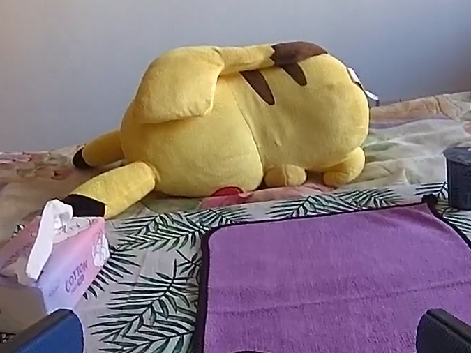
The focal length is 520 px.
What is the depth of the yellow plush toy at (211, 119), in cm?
79.5
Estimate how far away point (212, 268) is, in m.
0.53
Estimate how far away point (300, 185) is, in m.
0.80
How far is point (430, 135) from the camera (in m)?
0.96
